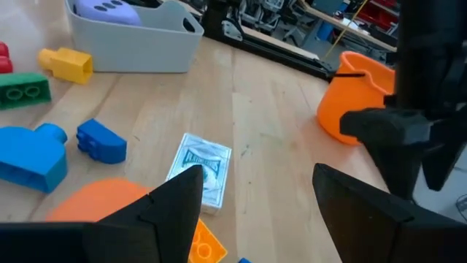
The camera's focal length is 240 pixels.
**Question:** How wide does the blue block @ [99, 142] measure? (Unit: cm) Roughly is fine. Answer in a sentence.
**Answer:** The blue block @ [99, 142] is roughly 4 centimetres across.

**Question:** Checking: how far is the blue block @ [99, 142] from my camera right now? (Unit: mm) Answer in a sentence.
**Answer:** Relative to the camera, the blue block @ [99, 142] sits at a depth of 237 millimetres.

